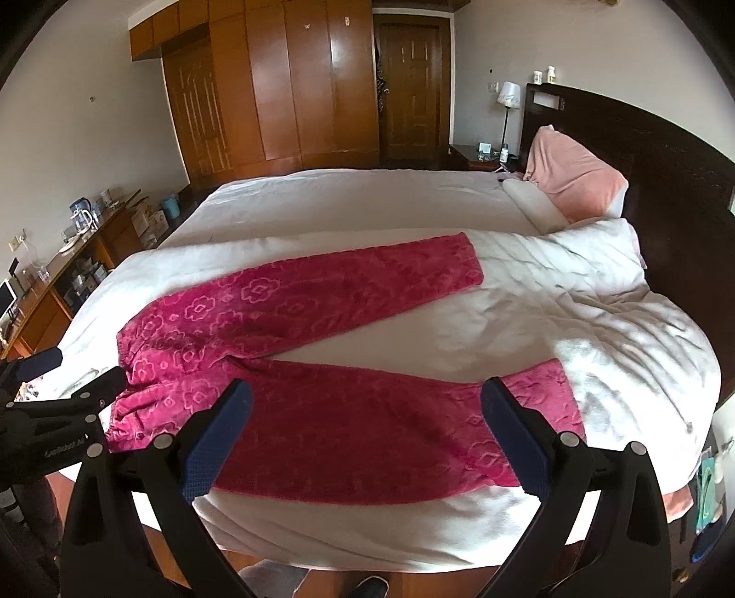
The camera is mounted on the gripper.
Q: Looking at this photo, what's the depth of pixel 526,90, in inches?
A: About 45.9 inches from the camera.
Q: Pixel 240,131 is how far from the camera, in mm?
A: It's about 2387 millimeters away.
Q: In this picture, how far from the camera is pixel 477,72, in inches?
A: About 69.7 inches.
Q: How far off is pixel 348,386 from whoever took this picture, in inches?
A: The camera is 18.1 inches from pixel 348,386.
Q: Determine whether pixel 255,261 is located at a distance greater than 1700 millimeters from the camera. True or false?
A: False.
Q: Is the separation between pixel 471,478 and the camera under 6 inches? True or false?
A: False.
